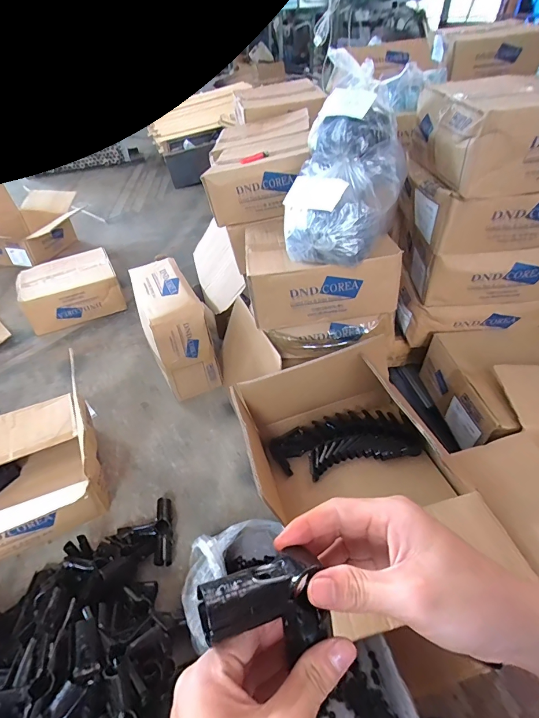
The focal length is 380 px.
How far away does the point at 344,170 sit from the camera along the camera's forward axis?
74.8cm

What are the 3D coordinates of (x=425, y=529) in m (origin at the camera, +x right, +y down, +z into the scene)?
(0.096, 0.104, 0.229)

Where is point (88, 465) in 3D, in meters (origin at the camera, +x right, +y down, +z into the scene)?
(-0.365, 0.215, 0.758)

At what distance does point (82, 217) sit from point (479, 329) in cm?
227.0

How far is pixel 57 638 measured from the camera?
0.557 meters

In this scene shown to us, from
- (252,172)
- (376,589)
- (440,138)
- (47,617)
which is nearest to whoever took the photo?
(376,589)

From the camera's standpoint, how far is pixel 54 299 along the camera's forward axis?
1315mm

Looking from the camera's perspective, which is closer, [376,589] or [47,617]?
[376,589]

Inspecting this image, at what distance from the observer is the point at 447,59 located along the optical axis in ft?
5.162

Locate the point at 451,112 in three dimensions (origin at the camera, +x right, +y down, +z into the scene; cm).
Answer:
(34.4, -46.4, 70.7)

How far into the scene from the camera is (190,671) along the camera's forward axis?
0.210 m

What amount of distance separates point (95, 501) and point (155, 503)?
125 mm

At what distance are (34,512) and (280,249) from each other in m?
0.726

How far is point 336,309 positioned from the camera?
839 mm

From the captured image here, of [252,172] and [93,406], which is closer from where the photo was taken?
[252,172]

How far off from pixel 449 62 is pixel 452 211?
51.91 inches

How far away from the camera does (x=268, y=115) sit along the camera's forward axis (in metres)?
1.431

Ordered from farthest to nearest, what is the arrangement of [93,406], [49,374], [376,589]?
[49,374]
[93,406]
[376,589]

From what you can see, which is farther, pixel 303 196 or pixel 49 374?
pixel 49 374

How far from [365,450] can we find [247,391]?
26.7 cm

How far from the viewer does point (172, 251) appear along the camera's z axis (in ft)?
6.659

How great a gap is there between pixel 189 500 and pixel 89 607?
278mm

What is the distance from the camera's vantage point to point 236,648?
21.8 centimetres
